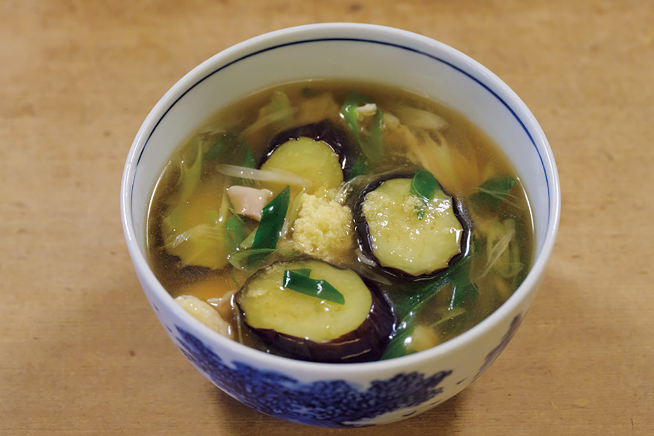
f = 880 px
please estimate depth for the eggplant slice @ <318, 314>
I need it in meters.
approx. 0.240 m

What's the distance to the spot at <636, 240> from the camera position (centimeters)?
approx. 31.7 cm

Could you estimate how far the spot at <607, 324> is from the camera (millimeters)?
approx. 297 mm

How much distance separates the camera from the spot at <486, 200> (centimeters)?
approx. 28.4 cm

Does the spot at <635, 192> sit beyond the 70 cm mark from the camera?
nope

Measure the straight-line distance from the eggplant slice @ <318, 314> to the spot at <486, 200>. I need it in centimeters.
approx. 7.6 cm

